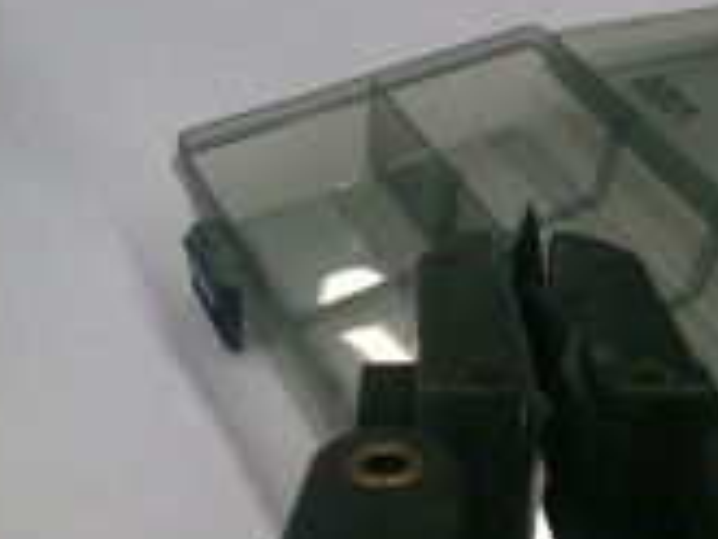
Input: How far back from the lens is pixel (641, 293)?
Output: ~9.3 centimetres.
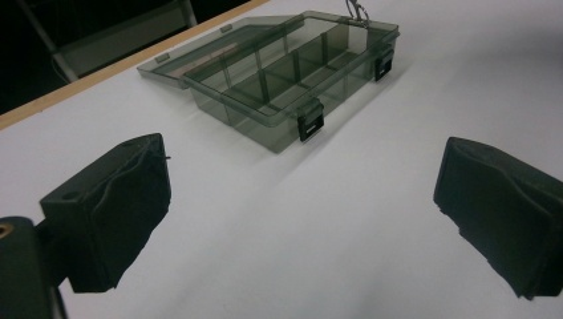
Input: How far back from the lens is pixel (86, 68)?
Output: ~151.4 centimetres.
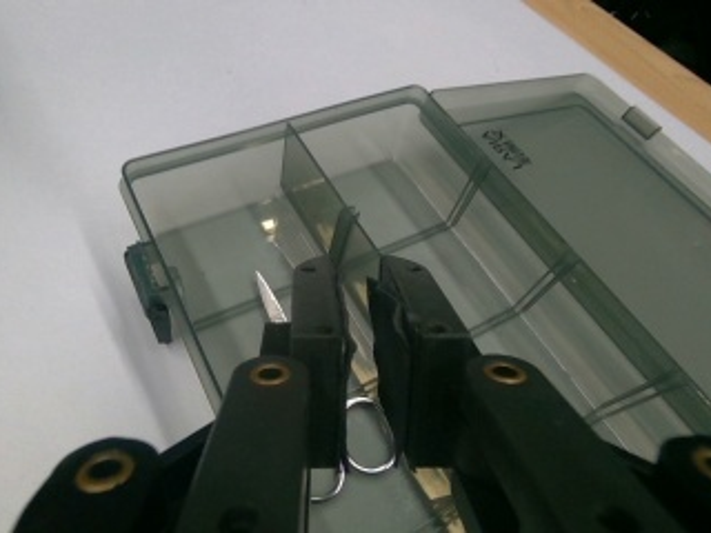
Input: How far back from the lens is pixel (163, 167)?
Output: ~16.5 centimetres.
